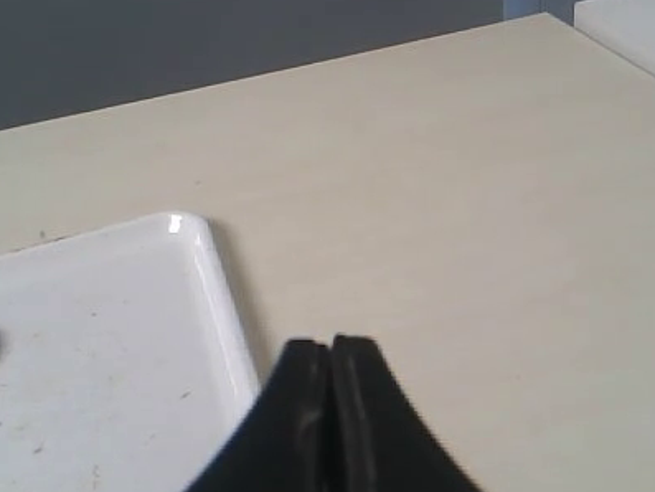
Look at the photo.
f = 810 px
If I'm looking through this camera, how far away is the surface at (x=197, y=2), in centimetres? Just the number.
86
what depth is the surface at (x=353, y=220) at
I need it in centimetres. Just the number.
49
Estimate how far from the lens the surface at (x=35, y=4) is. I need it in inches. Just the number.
32
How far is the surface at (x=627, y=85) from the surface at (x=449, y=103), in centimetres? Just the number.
13
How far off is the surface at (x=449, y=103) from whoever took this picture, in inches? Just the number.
24
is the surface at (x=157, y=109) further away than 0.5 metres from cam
yes
